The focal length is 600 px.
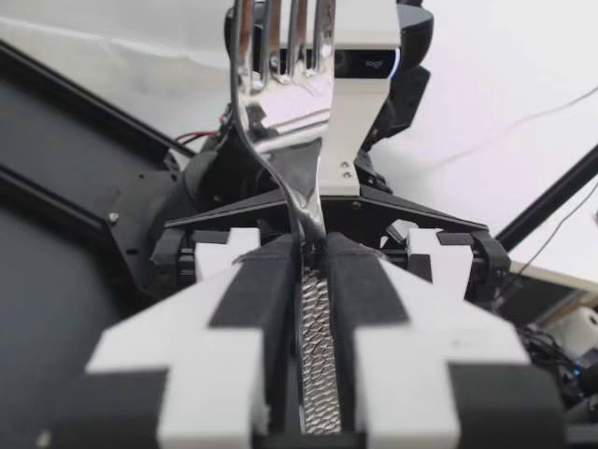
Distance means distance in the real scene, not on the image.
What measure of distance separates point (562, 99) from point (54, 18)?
622 millimetres

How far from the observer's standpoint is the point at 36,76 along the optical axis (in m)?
0.63

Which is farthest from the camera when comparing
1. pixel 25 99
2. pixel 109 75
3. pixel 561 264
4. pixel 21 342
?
pixel 561 264

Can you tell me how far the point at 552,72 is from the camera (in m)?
0.71

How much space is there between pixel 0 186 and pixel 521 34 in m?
0.58

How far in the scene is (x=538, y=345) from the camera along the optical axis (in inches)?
30.96

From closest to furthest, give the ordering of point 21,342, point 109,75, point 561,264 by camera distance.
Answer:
point 21,342 < point 109,75 < point 561,264

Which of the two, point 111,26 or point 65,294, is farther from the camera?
point 111,26

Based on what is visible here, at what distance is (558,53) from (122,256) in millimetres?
538

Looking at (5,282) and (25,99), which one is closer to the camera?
(5,282)

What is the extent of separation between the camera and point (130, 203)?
566mm

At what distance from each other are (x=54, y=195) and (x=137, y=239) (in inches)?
3.35

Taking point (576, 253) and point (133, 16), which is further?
point (576, 253)

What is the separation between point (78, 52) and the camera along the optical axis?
2.368ft

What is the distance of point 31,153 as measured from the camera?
571mm

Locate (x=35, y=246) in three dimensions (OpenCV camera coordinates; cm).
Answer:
(-24.2, 2.2, 51.2)

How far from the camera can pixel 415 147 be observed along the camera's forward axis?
790mm

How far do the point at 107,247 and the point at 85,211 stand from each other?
0.126 feet

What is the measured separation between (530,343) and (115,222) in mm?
553

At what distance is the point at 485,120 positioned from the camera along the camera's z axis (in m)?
0.75

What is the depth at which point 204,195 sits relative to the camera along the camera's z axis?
1.717ft

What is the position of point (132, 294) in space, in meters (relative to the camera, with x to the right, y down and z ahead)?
(-0.164, 0.065, 0.529)

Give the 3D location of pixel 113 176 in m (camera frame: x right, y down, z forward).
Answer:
(-0.209, -0.046, 0.611)
